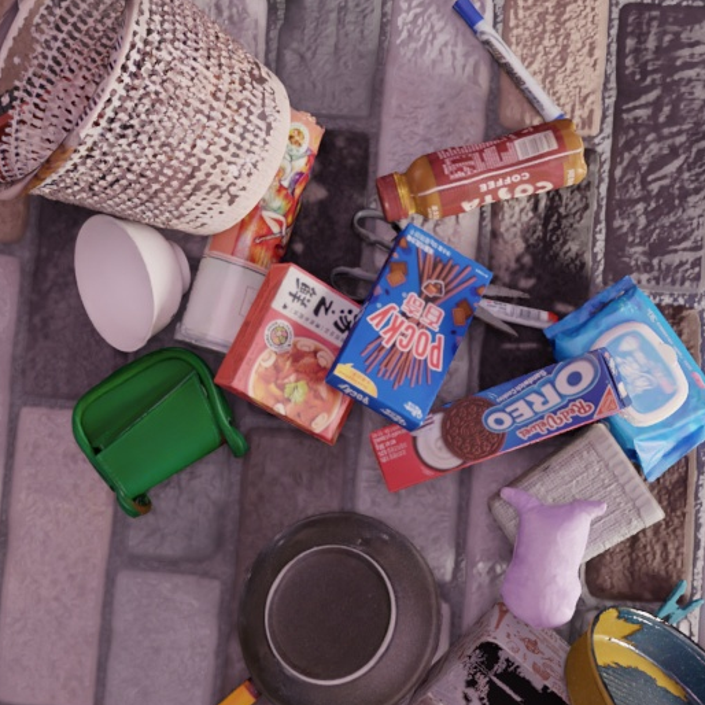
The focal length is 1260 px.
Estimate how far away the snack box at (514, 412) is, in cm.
103.6
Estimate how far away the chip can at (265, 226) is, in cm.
107.8
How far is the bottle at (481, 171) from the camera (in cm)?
108.0
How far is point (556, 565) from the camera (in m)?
0.961
